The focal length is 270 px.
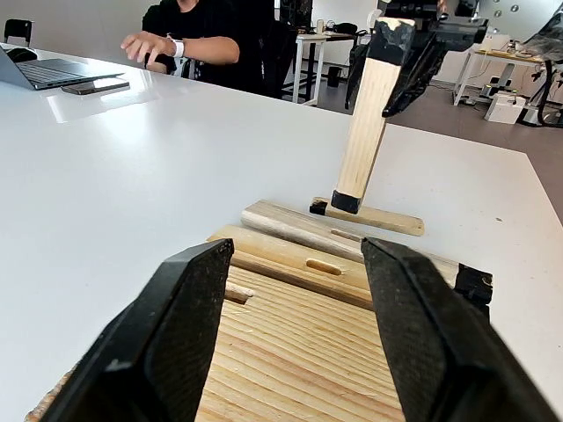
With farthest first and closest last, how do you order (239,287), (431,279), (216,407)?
(239,287) → (216,407) → (431,279)

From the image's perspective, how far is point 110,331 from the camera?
55mm

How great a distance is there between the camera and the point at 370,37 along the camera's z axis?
7.42 inches

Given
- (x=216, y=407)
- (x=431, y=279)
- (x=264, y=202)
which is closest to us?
(x=431, y=279)

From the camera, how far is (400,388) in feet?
0.225

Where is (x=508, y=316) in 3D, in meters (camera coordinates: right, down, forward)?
(0.193, 0.079, 0.235)

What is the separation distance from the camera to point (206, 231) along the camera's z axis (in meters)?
0.298

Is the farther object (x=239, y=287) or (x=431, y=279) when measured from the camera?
(x=239, y=287)

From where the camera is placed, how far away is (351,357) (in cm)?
17.0

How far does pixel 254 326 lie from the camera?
182mm

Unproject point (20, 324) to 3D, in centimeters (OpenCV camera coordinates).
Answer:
(-20.0, 7.2, 19.6)

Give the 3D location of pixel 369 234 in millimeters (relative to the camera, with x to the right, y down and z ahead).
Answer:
(94, 8, 308)

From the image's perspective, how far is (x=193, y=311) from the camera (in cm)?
6.8

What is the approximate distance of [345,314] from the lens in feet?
0.646

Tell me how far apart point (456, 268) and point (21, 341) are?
353 millimetres

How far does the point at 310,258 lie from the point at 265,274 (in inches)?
1.70

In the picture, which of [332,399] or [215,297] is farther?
[332,399]

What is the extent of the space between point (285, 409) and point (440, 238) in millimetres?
264

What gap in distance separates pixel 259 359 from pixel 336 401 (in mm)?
50

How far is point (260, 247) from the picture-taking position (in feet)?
0.791

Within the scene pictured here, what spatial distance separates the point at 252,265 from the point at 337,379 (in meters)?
0.110

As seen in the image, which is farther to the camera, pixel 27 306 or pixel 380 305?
pixel 27 306

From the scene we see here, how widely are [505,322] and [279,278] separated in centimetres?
19.9
